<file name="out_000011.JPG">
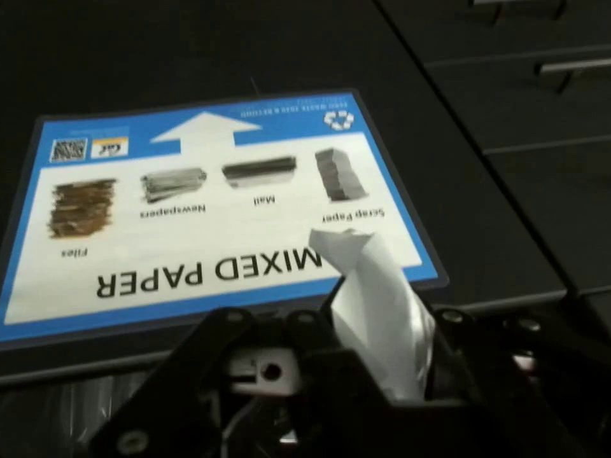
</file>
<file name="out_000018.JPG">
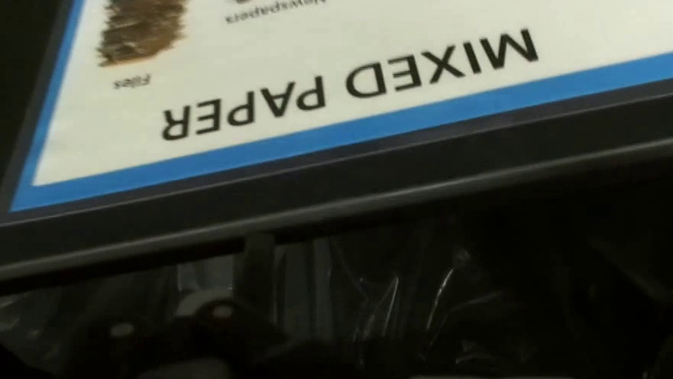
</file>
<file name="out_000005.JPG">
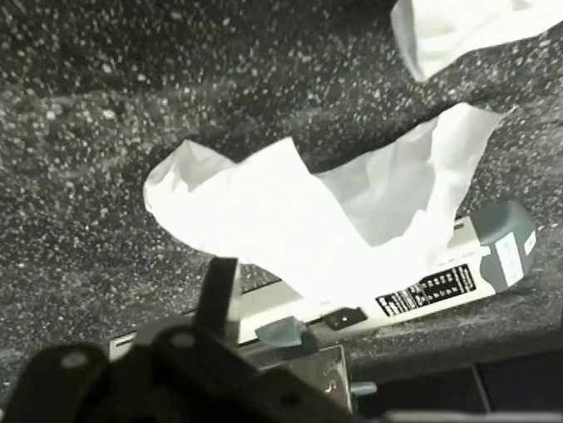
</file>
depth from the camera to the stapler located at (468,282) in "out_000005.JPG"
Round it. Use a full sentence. From the lens, the stapler located at (468,282) in "out_000005.JPG" is about 0.40 metres away.
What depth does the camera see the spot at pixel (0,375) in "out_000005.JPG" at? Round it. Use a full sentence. The depth of the spot at pixel (0,375) in "out_000005.JPG" is 0.47 metres.
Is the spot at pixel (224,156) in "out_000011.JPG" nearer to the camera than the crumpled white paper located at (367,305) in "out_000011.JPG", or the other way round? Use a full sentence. Between the crumpled white paper located at (367,305) in "out_000011.JPG" and the spot at pixel (224,156) in "out_000011.JPG", the one more in the foreground is the crumpled white paper located at (367,305) in "out_000011.JPG".
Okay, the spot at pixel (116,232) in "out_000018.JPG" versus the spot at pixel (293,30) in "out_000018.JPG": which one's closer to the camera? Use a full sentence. Of the spot at pixel (293,30) in "out_000018.JPG" and the spot at pixel (116,232) in "out_000018.JPG", the one nearer the lens is the spot at pixel (116,232) in "out_000018.JPG".
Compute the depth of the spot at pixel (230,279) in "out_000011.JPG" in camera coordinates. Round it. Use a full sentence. Relative to the camera, the spot at pixel (230,279) in "out_000011.JPG" sits at a depth of 0.30 metres.
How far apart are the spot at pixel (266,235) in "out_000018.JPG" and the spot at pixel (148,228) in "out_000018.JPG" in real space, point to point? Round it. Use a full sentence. The actual distance between the spot at pixel (266,235) in "out_000018.JPG" and the spot at pixel (148,228) in "out_000018.JPG" is close to 0.06 metres.
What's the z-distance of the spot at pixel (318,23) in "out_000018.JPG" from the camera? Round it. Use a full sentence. The spot at pixel (318,23) in "out_000018.JPG" sits 0.24 metres from the camera.
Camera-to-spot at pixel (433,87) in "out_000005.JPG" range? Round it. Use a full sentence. The depth of the spot at pixel (433,87) in "out_000005.JPG" is 0.29 metres.
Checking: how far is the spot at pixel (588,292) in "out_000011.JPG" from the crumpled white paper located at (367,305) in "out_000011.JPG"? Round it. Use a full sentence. A string stretched from the spot at pixel (588,292) in "out_000011.JPG" to the crumpled white paper located at (367,305) in "out_000011.JPG" would measure 0.25 metres.
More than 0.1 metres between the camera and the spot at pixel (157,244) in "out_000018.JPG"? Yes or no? Yes
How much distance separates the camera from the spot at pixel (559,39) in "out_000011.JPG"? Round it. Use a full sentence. The z-distance from the camera to the spot at pixel (559,39) in "out_000011.JPG" is 0.53 metres.
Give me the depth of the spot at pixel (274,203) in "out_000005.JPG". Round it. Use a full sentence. From the lens, the spot at pixel (274,203) in "out_000005.JPG" is about 0.23 metres away.
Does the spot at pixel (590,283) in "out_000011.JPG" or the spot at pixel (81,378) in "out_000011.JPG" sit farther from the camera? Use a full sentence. For the spot at pixel (590,283) in "out_000011.JPG" versus the spot at pixel (81,378) in "out_000011.JPG", the deeper object is the spot at pixel (590,283) in "out_000011.JPG".
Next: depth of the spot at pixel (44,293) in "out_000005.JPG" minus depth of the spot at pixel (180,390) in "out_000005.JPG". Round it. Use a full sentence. Relative to the camera, the spot at pixel (44,293) in "out_000005.JPG" is deeper than the spot at pixel (180,390) in "out_000005.JPG" by 0.28 metres.
